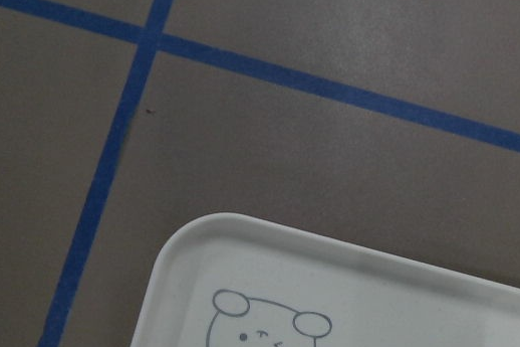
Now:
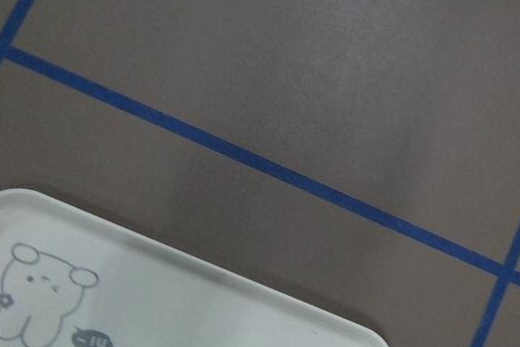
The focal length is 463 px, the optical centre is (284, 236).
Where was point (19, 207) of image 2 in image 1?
[213, 242]
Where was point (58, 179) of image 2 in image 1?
[254, 196]
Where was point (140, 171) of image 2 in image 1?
[355, 169]
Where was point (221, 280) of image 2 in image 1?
[492, 298]
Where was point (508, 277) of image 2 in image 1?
out of view
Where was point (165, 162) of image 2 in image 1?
[384, 152]
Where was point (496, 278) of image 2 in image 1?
out of view
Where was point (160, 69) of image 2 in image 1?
[354, 35]
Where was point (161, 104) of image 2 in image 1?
[364, 78]
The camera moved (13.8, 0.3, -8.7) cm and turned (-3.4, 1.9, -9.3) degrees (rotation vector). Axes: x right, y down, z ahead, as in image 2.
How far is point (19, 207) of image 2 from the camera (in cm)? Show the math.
In image 1: (213, 242)
Lens distortion: small
With the camera's turn undone = (213, 242) rotated by (3.4, -1.9, 9.3) degrees = (199, 202)
Disparity in x = 199 − 19 = 180 px
Pixels from centre = 199 − 284 = -85 px
Depth = (focal length × move right − pixels from centre × move ahead) ÷ disparity = (463 × 13.8 − (-85) × (-8.7)) ÷ 180 = (6389.4 − 739.5) ÷ 180 = 5649.9 ÷ 180 = 31.4 cm
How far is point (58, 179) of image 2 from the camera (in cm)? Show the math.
In image 1: (254, 196)
Lens distortion: small
With the camera's turn undone = (254, 196) rotated by (3.4, -1.9, 9.3) degrees = (248, 162)
Disparity in x = 248 − 58 = 190 px
Pixels from centre = 248 − 284 = -36 px
Depth = (focal length × move right − pixels from centre × move ahead) ÷ disparity = (463 × 13.8 − (-36) × (-8.7)) ÷ 190 = (6389.4 − 313.2) ÷ 190 = 6076.2 ÷ 190 = 32.0 cm
